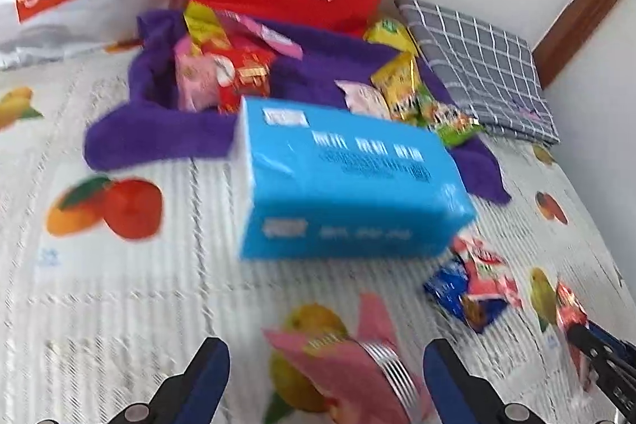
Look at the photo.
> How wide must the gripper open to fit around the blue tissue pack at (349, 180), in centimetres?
About 9.7cm across.
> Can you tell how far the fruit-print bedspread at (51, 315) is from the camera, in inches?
Somewhere near 5.6in.
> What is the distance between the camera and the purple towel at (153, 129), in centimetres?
Its depth is about 19.7cm.
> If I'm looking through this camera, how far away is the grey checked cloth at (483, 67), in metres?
Close to 0.464m.
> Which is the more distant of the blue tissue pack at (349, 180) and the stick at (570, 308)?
The stick.
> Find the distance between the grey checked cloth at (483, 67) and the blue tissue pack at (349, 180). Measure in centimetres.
Straight line: 46.0cm.
